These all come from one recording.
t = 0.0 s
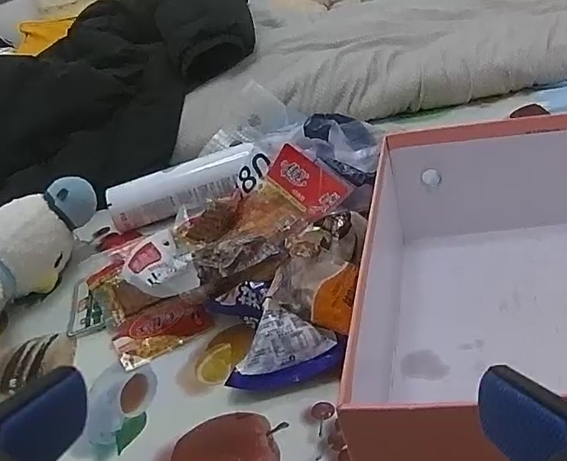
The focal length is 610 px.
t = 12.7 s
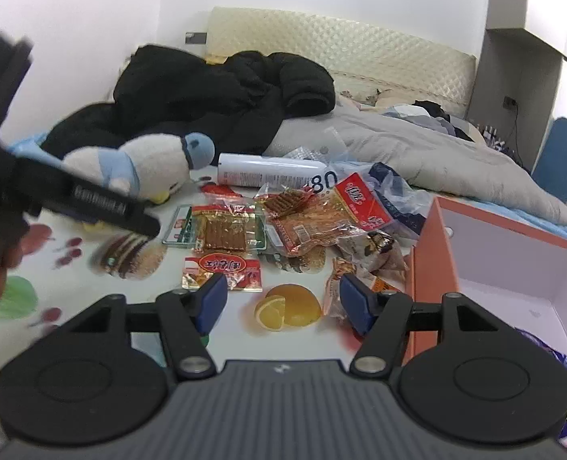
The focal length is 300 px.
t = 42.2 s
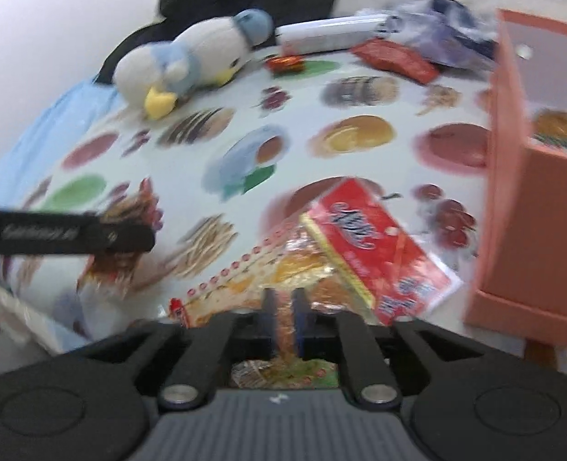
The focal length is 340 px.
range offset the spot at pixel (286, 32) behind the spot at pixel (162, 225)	21.5 cm
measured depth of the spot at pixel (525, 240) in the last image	11.6 cm
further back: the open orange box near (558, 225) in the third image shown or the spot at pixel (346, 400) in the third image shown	the open orange box near (558, 225) in the third image shown
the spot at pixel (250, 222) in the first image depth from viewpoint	65.0 cm
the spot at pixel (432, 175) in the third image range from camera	27.1 cm
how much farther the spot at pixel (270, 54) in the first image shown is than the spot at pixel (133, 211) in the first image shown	20.2 cm
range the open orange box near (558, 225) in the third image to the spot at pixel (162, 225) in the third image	28.6 cm
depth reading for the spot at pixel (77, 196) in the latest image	35.8 cm
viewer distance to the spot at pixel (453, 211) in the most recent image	23.6 cm
